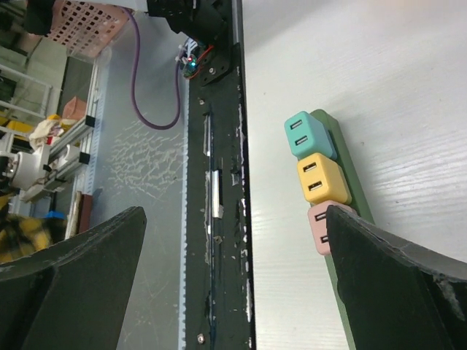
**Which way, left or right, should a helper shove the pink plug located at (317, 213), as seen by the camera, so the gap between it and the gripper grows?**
Right.

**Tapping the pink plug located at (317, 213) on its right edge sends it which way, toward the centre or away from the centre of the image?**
Toward the centre.

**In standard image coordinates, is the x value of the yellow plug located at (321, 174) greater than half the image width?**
Yes.

